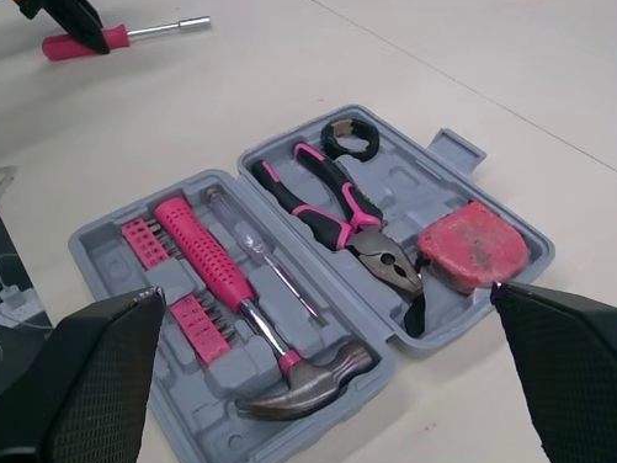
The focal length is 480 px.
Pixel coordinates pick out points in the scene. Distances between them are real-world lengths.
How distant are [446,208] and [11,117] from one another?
401mm

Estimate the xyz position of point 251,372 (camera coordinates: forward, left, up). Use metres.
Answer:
(0.256, 0.030, -0.076)

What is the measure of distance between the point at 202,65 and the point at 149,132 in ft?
0.379

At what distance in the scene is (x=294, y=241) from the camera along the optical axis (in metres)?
0.317

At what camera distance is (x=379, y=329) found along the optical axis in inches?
10.76

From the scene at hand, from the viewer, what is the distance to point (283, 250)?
1.028ft

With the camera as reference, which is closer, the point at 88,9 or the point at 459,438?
the point at 459,438

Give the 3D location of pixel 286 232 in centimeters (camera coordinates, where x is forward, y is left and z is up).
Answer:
(32.2, 1.5, -0.1)

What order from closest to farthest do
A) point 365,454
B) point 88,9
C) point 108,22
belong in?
point 365,454 < point 88,9 < point 108,22

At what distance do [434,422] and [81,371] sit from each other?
235mm

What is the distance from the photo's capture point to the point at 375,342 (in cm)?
26.7

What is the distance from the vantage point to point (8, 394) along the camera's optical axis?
0.060m

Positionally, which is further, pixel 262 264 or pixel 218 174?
pixel 218 174

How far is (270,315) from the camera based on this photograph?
28.3cm

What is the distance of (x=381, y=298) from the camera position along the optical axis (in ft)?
0.950

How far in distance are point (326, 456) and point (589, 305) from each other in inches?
7.90

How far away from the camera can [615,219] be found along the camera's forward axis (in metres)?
0.359

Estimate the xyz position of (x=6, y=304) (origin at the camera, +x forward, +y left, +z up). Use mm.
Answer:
(1080, 701, -170)

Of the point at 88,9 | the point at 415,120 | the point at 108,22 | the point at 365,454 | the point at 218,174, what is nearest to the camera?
the point at 365,454

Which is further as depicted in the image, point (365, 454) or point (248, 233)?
point (248, 233)

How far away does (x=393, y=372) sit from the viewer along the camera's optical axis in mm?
255

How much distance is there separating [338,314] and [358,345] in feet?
0.076

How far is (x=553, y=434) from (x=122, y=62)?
0.534 metres
